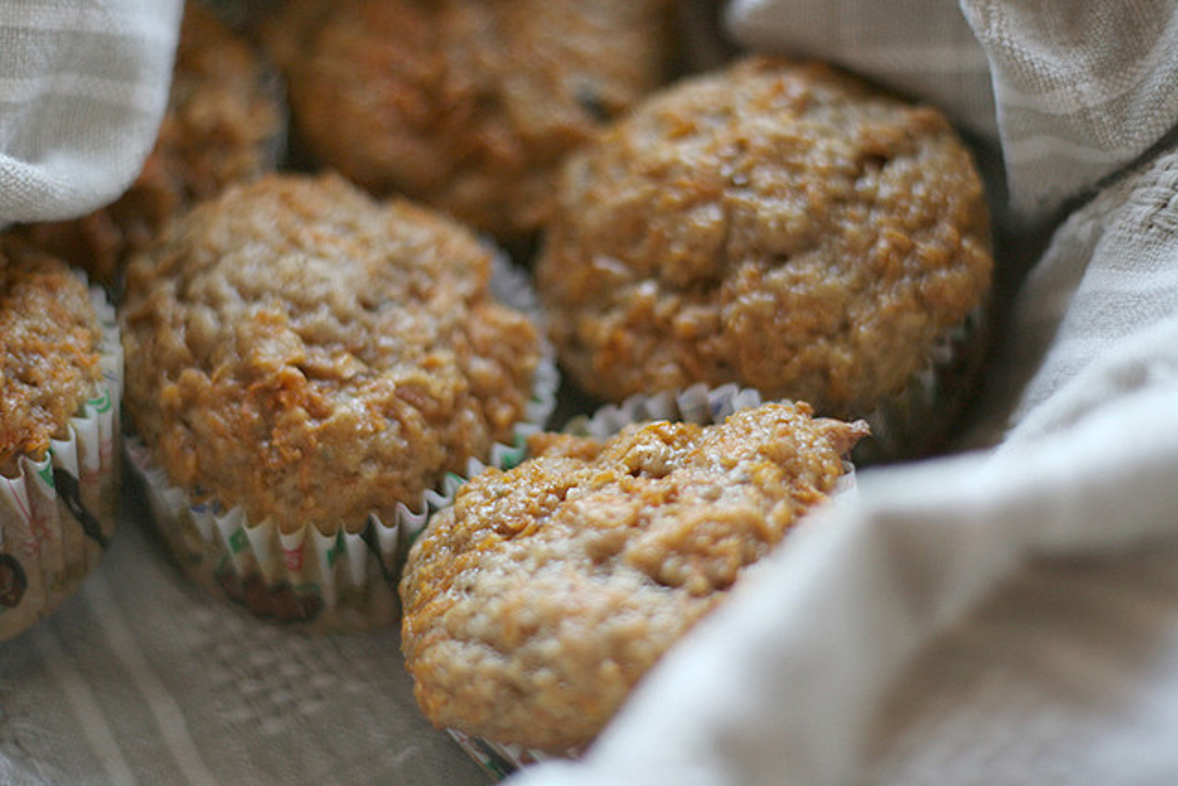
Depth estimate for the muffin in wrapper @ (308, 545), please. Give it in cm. about 22.9 cm
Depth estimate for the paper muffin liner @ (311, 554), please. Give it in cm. about 23.0 cm
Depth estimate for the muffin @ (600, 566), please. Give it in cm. about 19.9 cm
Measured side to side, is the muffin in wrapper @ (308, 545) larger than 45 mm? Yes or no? yes
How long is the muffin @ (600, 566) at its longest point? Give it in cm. about 6.5 cm
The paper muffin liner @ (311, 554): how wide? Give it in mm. about 60 mm
